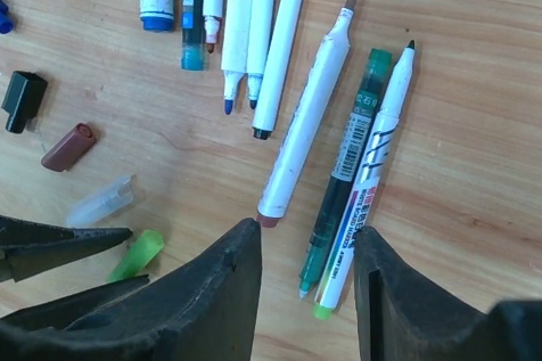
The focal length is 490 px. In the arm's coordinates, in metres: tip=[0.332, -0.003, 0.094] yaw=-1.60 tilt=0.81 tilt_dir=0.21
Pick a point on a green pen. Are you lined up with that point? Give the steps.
Green pen: at (378, 62)
Going straight down, the gripper lands at: (353, 199)
Offset right in the picture ≈ 0.011 m
Offset up in the picture ≈ 0.059 m
Picture right, in the arm's axes = (cos(yaw), sin(yaw)) = (cos(-1.60), sin(-1.60)) = (-0.029, -1.000)
Picture up, in the arm's axes = (-sin(yaw), cos(yaw)) = (1.000, -0.029)
Move = offset right × picture right + offset up × picture up = 0.011 × (-0.029, -1.000) + 0.059 × (1.000, -0.029) = (0.059, -0.013) m
New position = tip + move = (0.332, -0.003) + (0.059, -0.013) = (0.391, -0.016) m
Length of the move = √(0.059² + (-0.013)²) = 0.060 m
Lined up (within 0.02 m)? 0.060 ≥ 0.02, so no
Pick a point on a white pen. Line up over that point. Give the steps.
White pen: at (388, 116)
Going straight down, the gripper lands at: (353, 199)
Offset right in the picture ≈ 0.015 m
Offset up in the picture ≈ 0.035 m
Picture right, in the arm's axes = (cos(yaw), sin(yaw)) = (cos(-1.60), sin(-1.60)) = (-0.029, -1.000)
Picture up, in the arm's axes = (-sin(yaw), cos(yaw)) = (1.000, -0.029)
Move = offset right × picture right + offset up × picture up = 0.015 × (-0.029, -1.000) + 0.035 × (1.000, -0.029) = (0.035, -0.016) m
New position = tip + move = (0.332, -0.003) + (0.035, -0.016) = (0.367, -0.019) m
Length of the move = √(0.035² + (-0.016)²) = 0.038 m
Lined up already (within 0.02 m)? 0.038 ≥ 0.02, so no
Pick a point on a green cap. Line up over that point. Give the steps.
Green cap: at (150, 241)
Going straight down, the gripper lands at: (353, 199)
Offset right in the picture ≈ -0.107 m
Offset up in the picture ≈ -0.026 m
Picture right, in the arm's axes = (cos(yaw), sin(yaw)) = (cos(-1.60), sin(-1.60)) = (-0.029, -1.000)
Picture up, in the arm's axes = (-sin(yaw), cos(yaw)) = (1.000, -0.029)
Move = offset right × picture right + offset up × picture up = -0.107 × (-0.029, -1.000) + (-0.026) × (1.000, -0.029) = (-0.023, 0.108) m
New position = tip + move = (0.332, -0.003) + (-0.023, 0.108) = (0.309, 0.105) m
Length of the move = √((-0.023)² + 0.108²) = 0.110 m
Lined up already (within 0.02 m)? 0.110 ≥ 0.02, so no
